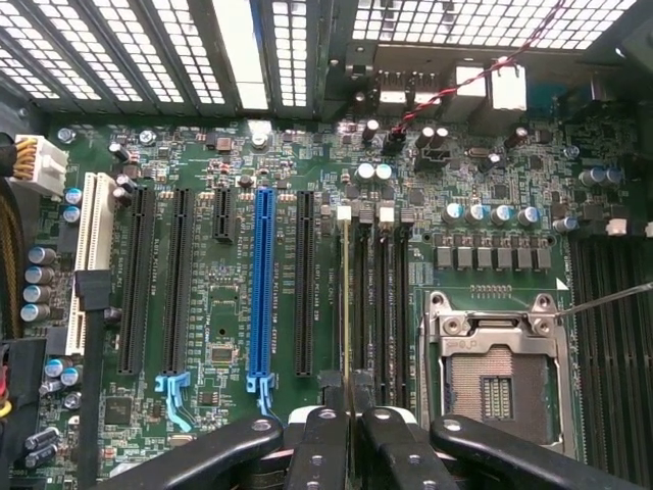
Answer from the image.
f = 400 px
Judging by eye, the open processor socket at (499, 380) is 196 millimeters from the camera.
The estimated depth of point (83, 431) from the camera is 179 millimeters.
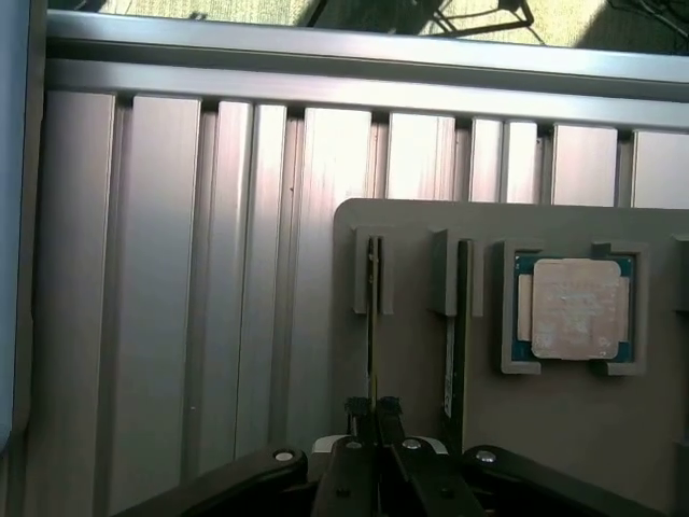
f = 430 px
Judging by eye, the tabletop at (162, 280) is 197 millimeters from the camera.
The estimated depth of point (309, 22) from the camera is 998 millimeters.
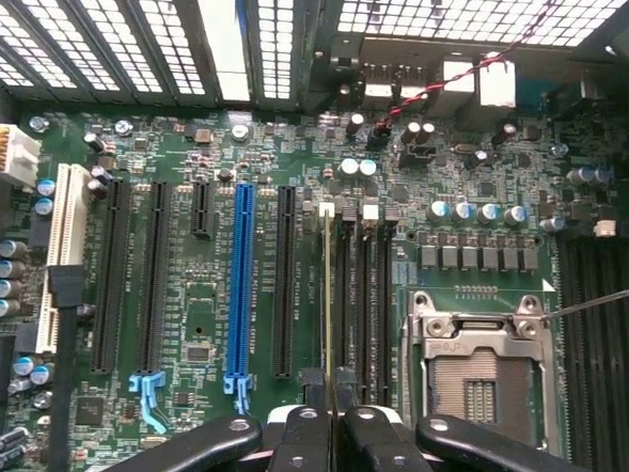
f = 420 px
Judging by eye, point (264, 412) is 193 millimeters from the camera.
The estimated depth of point (468, 320) from the camera is 205 millimeters.
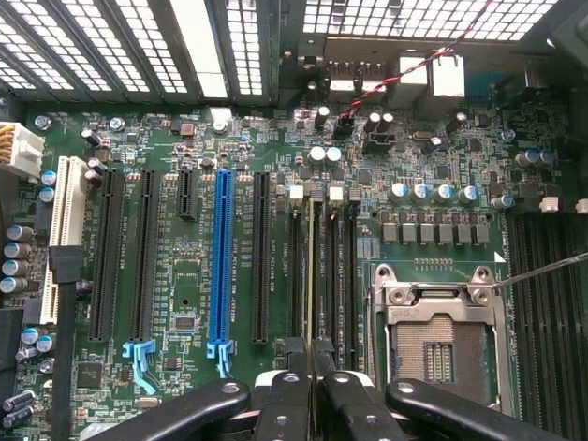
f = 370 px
Judging by eye, point (244, 131) is 213 millimeters from the camera.
The estimated depth of point (425, 140) from the camera is 217 millimeters.
